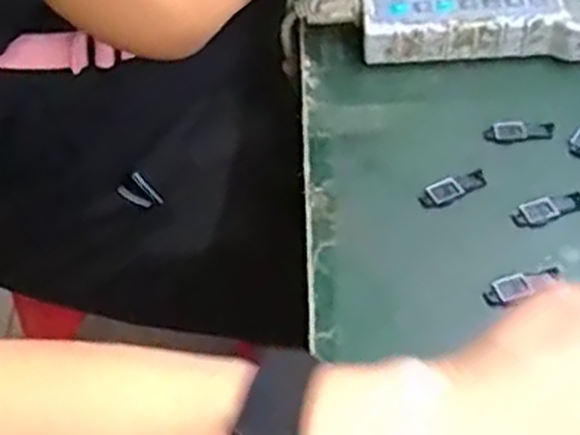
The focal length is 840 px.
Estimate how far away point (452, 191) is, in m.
0.477
